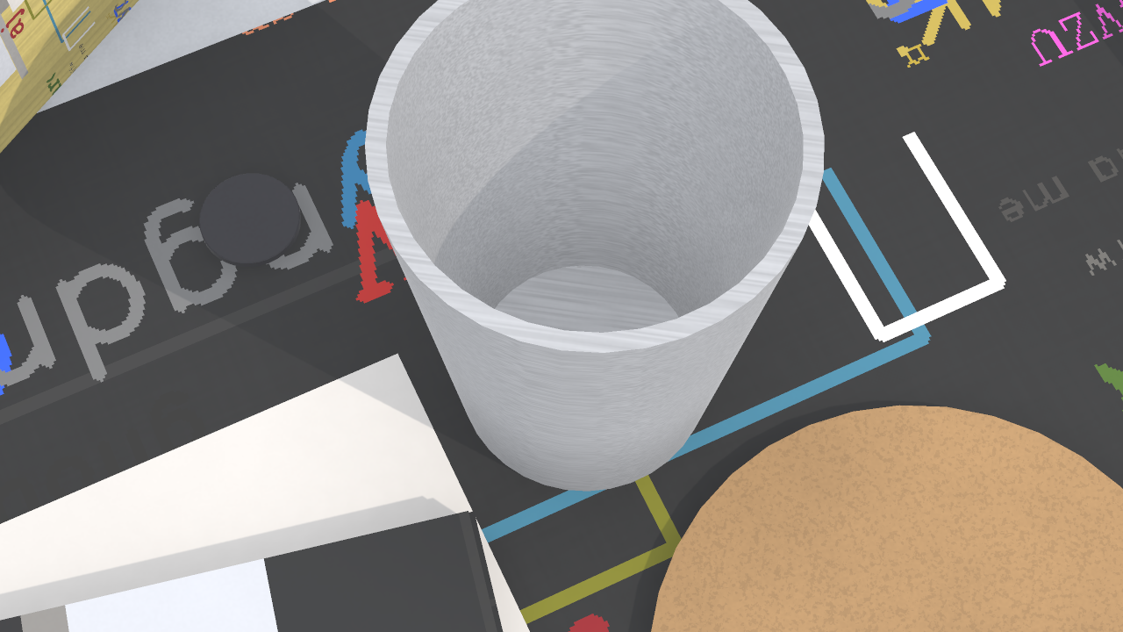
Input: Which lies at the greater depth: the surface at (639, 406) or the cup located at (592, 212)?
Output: the cup located at (592, 212)
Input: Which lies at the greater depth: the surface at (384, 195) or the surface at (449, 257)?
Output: the surface at (449, 257)
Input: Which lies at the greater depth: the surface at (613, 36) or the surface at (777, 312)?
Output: the surface at (777, 312)
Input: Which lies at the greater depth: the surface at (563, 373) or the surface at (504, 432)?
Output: the surface at (504, 432)
